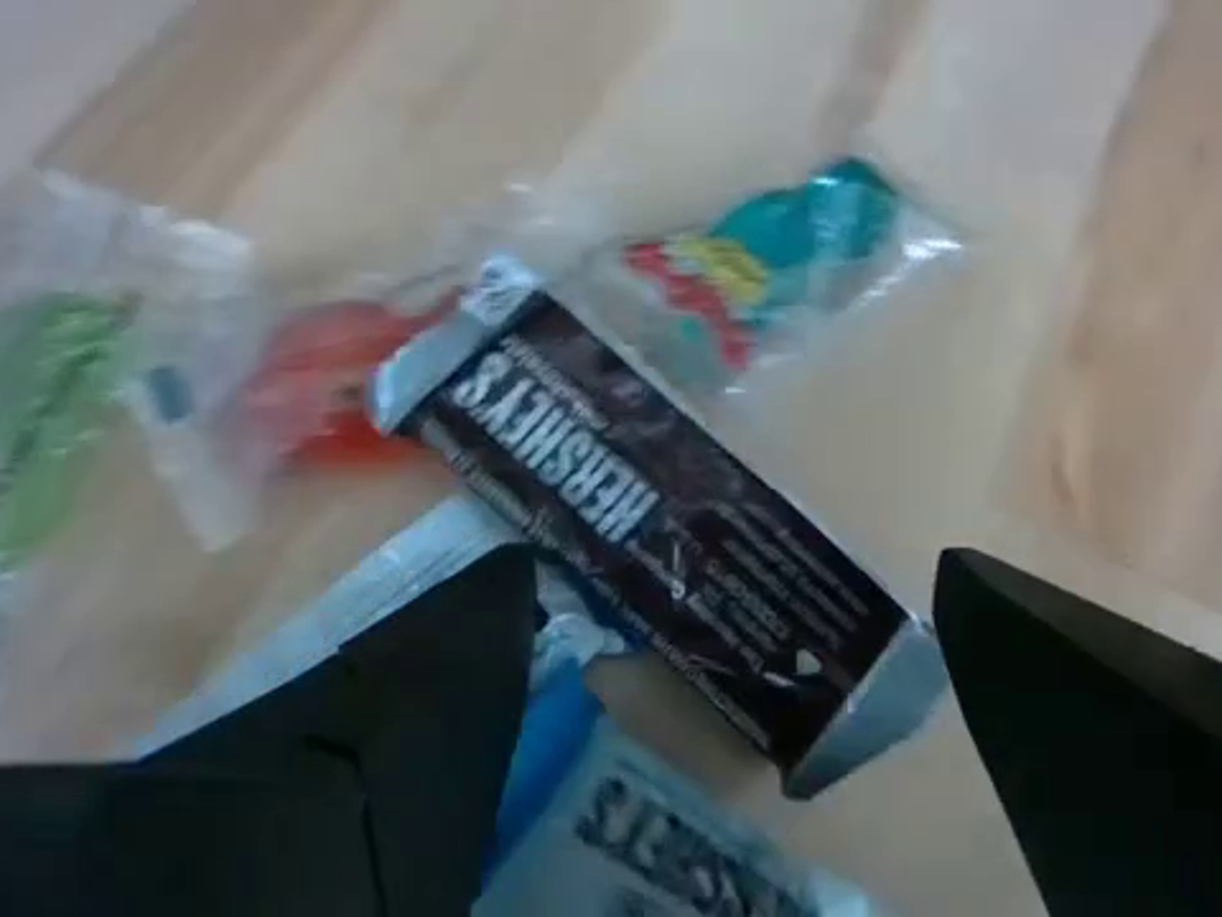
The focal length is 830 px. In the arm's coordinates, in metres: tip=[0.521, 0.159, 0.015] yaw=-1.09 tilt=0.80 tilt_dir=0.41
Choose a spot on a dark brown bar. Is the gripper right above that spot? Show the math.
Dark brown bar: at (663, 551)
Where the gripper would land: (762, 594)
Offset right in the image: about -0.013 m
Offset up in the image: about 0.003 m
Image right, in the arm's axes = (cos(yaw), sin(yaw)) = (cos(-1.09), sin(-1.09)) = (0.462, -0.887)
Image up, in the arm's axes = (-sin(yaw), cos(yaw)) = (0.887, 0.462)
Move = offset right * image right + offset up * image up = -0.013 * (0.462, -0.887) + 0.003 * (0.887, 0.462) = (-0.003, 0.013) m
Goal = tip + move = (0.521, 0.159) + (-0.003, 0.013) = (0.518, 0.172) m
Distance to move = sqrt((-0.003)^2 + 0.013^2) = 0.013 m
Lined up (within 0.02 m)? 0.013 < 0.02, so yes
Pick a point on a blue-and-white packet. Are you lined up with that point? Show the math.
Blue-and-white packet: at (632, 829)
Where the gripper would land: (762, 594)
Offset right in the image: about -0.016 m
Offset up in the image: about -0.029 m
Image right, in the arm's axes = (cos(yaw), sin(yaw)) = (cos(-1.09), sin(-1.09)) = (0.462, -0.887)
Image up, in the arm's axes = (-sin(yaw), cos(yaw)) = (0.887, 0.462)
Move = offset right * image right + offset up * image up = -0.016 * (0.462, -0.887) + (-0.029) * (0.887, 0.462) = (-0.033, 0.001) m
Goal = tip + move = (0.521, 0.159) + (-0.033, 0.001) = (0.488, 0.160) m
Distance to move = sqrt((-0.033)^2 + 0.001^2) = 0.033 m
Lined up (within 0.02 m)? 0.033 >= 0.02, so no
